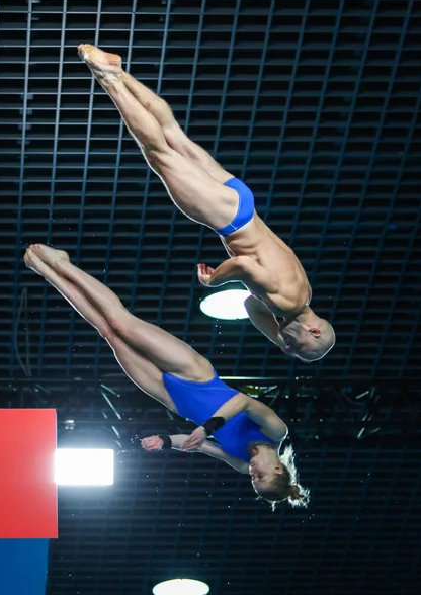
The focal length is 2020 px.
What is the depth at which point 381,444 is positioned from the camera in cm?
1598

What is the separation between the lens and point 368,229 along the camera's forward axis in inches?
585

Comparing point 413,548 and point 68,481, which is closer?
point 68,481

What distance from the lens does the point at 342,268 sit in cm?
1524

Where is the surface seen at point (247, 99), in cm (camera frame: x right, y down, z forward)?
(25, -132, 1348)

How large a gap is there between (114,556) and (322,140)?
6.17 metres

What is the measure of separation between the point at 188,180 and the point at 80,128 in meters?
3.50

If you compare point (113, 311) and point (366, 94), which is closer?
point (113, 311)

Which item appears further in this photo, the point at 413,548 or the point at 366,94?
the point at 413,548

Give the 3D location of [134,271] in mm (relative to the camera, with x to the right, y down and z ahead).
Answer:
(-568, -192, 15007)

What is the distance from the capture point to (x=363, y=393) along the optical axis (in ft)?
51.8

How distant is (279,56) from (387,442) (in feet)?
13.3

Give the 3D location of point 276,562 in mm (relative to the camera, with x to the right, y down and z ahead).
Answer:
(618, 2466, 18798)

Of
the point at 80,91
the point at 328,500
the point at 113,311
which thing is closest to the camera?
the point at 113,311

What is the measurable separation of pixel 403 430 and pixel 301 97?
11.4 feet

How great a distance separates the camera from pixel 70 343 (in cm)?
1576

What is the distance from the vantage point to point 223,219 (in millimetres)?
10247

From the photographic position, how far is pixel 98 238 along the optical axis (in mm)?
14623

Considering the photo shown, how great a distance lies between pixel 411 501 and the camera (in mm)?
18474

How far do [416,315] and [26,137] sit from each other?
3917mm

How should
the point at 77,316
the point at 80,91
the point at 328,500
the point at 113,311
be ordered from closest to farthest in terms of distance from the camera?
the point at 113,311 < the point at 80,91 < the point at 77,316 < the point at 328,500

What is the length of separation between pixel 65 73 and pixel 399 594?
27.0 feet

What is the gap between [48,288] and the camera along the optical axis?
49.5 ft
